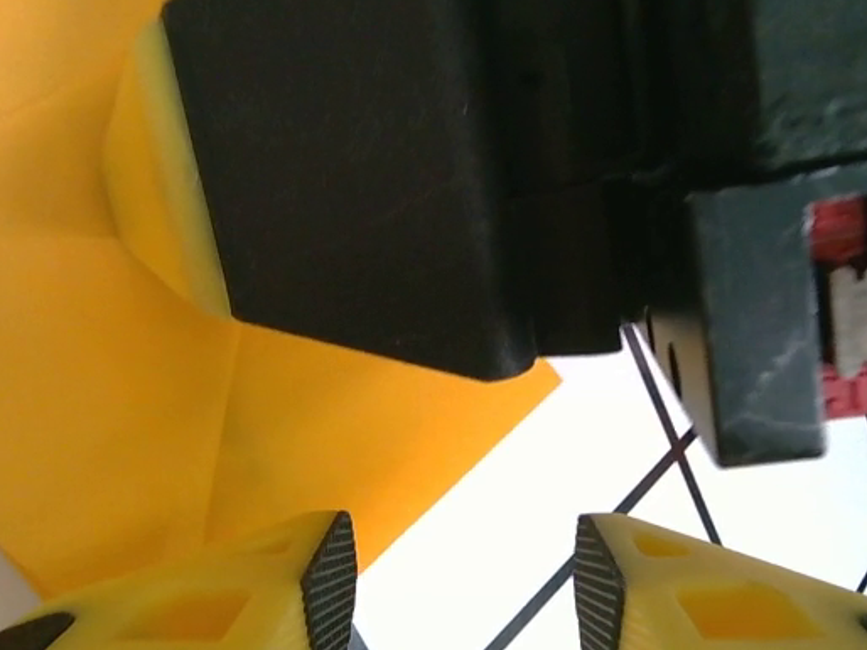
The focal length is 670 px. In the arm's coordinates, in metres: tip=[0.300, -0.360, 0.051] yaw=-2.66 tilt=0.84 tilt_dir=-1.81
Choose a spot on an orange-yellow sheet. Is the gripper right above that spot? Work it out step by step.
Orange-yellow sheet: at (115, 429)
Spot straight below the gripper: (337, 502)
Offset right in the picture ≈ -0.039 m
Offset up in the picture ≈ 0.015 m
Picture right, in the arm's axes = (cos(yaw), sin(yaw)) = (cos(-2.66), sin(-2.66)) = (-0.886, -0.463)
Picture up, in the arm's axes = (-sin(yaw), cos(yaw)) = (0.463, -0.886)
Move = offset right * picture right + offset up * picture up = -0.039 * (-0.886, -0.463) + 0.015 * (0.463, -0.886) = (0.041, 0.005) m
Target = tip + move = (0.300, -0.360) + (0.041, 0.005) = (0.341, -0.355) m
Length of the move = sqrt(0.041^2 + 0.005^2) = 0.041 m
Lined up (within 0.02 m)? 0.041 >= 0.02, so no
